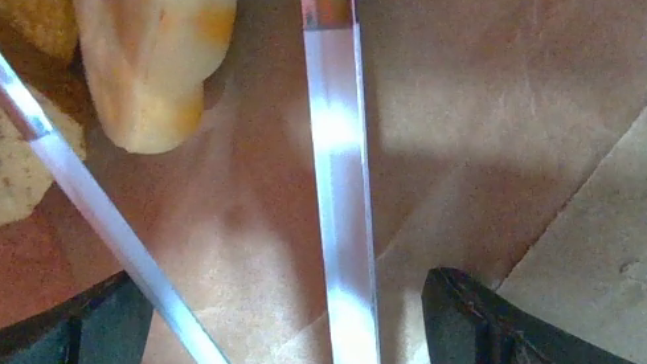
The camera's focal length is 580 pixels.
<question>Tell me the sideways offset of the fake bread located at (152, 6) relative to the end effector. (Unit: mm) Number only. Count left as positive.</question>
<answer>25</answer>
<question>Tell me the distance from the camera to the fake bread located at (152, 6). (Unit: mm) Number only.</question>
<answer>115</answer>
